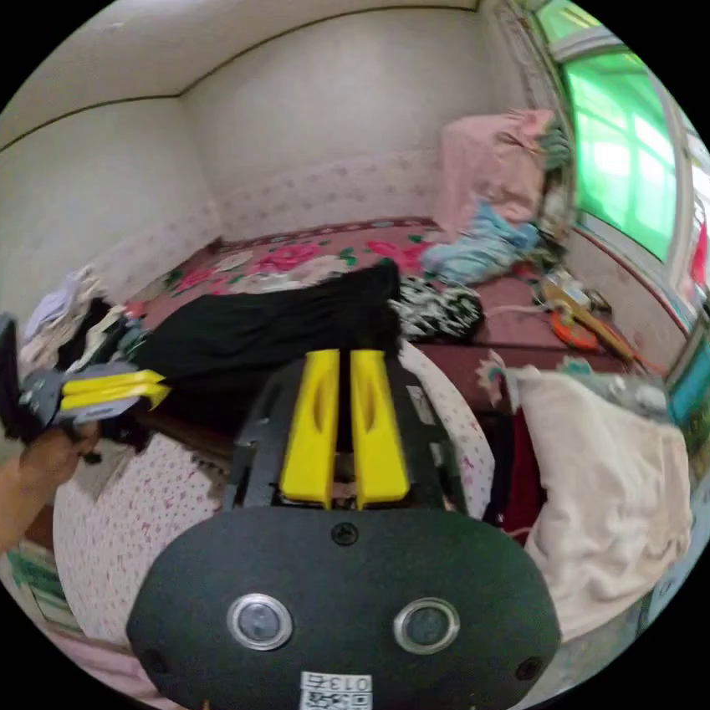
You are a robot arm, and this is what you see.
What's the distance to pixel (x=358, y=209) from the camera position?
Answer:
Roughly 86.9 inches.
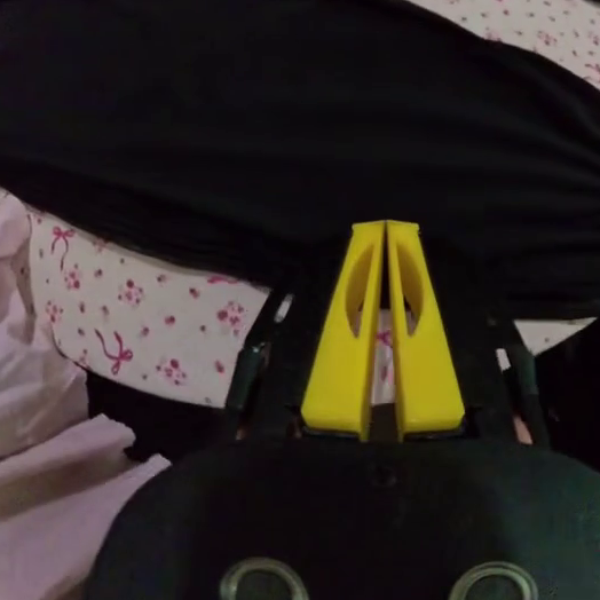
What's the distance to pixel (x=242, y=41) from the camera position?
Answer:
Roughly 8.0 inches.
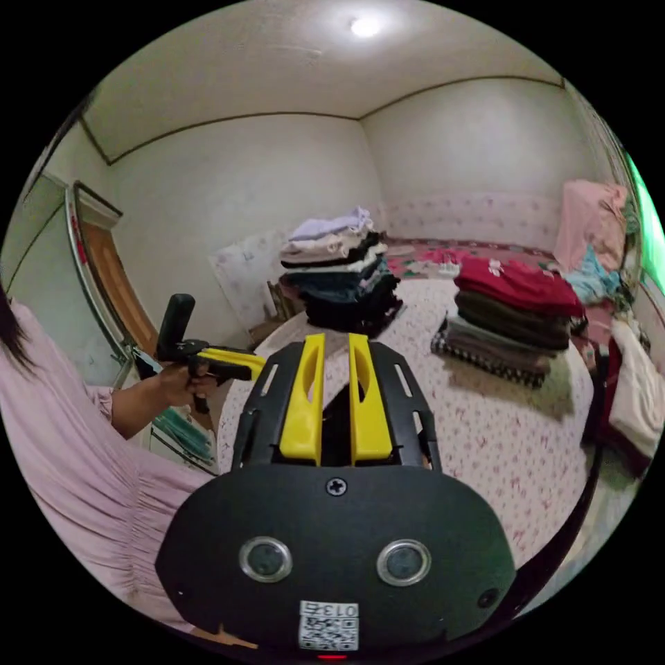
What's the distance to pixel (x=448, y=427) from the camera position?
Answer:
Roughly 16.3 inches.
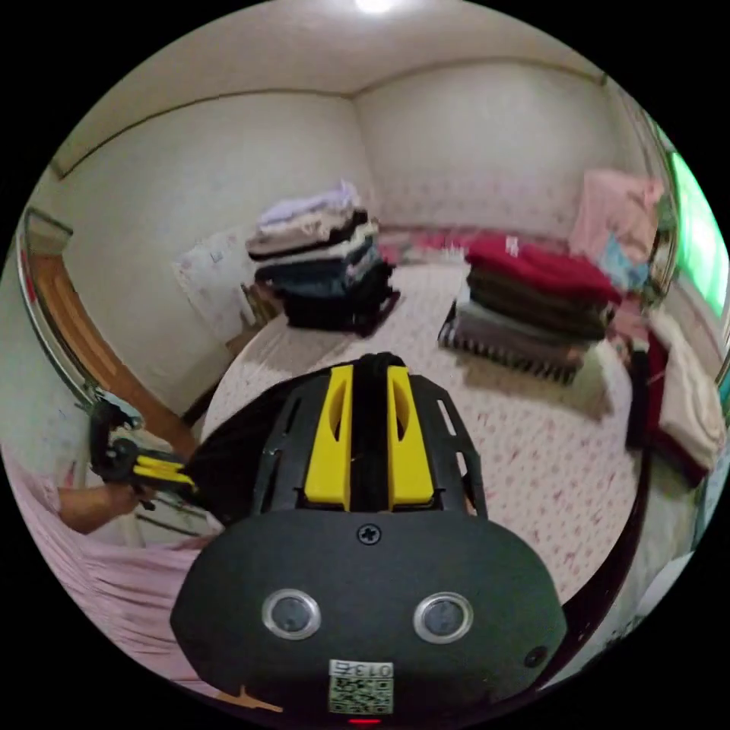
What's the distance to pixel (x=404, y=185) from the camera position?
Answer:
Roughly 88.2 inches.
